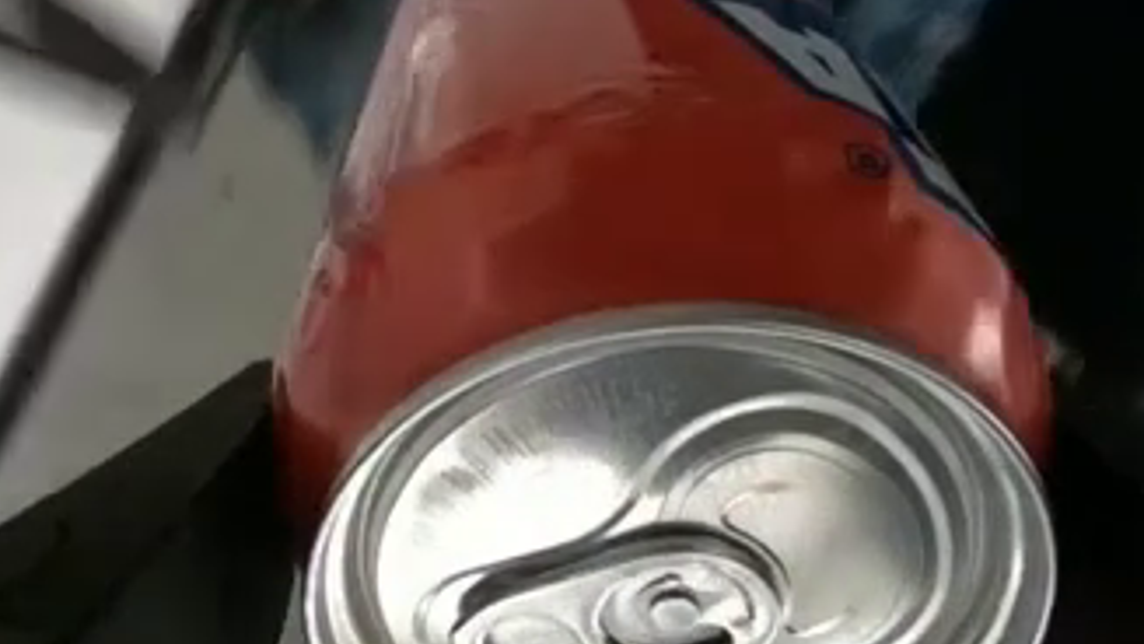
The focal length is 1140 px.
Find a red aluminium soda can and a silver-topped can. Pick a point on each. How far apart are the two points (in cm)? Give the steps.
Red aluminium soda can: pixel (662, 379), depth: about 8.0 cm
Silver-topped can: pixel (687, 551), depth: about 8.8 cm
Gap across the image: about 1.5 cm
Depth gap = 8.8 - 8.0 = 0.8 cm
Straight-line distance = sqrt(gap across the image^2 + depth gap^2) = sqrt(1.5^2 + 0.8^2) = 1.7 cm
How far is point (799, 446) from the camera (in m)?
0.084
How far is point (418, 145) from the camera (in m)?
0.094
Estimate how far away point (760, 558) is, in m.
0.089
